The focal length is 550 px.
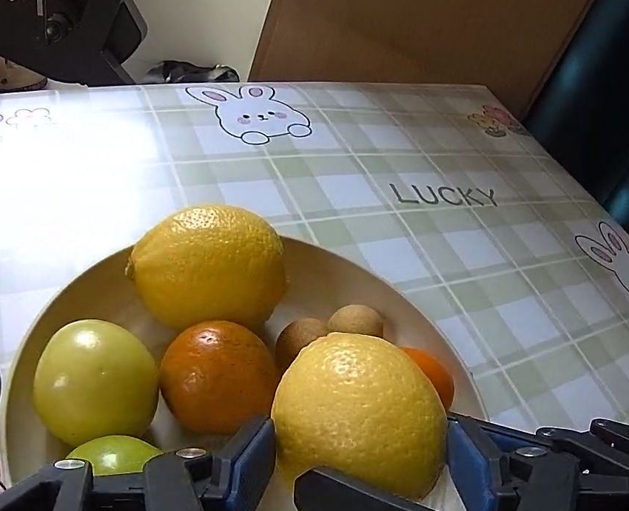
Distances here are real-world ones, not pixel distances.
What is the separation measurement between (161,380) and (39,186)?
0.156 metres

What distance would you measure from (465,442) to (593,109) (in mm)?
519

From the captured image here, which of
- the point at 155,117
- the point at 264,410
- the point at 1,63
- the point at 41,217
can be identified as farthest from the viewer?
the point at 1,63

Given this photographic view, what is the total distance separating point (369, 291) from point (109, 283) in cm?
11.9

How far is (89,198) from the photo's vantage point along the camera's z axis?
0.927 feet

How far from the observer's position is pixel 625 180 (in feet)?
1.688

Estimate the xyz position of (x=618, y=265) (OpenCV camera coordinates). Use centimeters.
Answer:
(23.5, 0.5, 38.5)

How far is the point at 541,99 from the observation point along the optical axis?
0.569 metres

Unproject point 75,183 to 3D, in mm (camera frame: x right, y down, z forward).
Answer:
(-133, -41, 288)

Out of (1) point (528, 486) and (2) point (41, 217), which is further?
(2) point (41, 217)

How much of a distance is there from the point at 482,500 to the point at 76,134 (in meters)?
0.311

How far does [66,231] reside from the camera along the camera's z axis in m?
0.262

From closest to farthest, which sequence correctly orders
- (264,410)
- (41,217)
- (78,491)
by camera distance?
(78,491) < (264,410) < (41,217)

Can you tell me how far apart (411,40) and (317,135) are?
23.5 cm

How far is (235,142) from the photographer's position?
1.162ft

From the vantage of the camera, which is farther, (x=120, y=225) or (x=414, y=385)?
(x=120, y=225)

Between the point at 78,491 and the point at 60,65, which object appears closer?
the point at 78,491

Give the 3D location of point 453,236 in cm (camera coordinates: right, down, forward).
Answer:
(8.8, -1.3, 34.6)

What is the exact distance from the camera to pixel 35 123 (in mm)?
316

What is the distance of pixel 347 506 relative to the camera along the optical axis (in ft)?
0.409

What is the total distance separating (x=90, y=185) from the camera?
0.290 metres

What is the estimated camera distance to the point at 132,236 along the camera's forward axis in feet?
0.896

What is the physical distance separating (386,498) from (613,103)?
1.749ft
